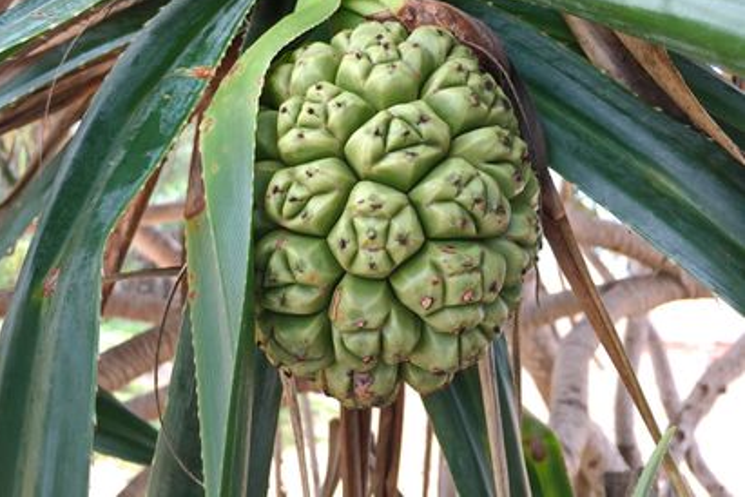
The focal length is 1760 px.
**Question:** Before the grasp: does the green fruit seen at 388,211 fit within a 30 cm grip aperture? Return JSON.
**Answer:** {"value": true}

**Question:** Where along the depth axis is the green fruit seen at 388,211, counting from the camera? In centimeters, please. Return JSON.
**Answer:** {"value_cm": 86.4}

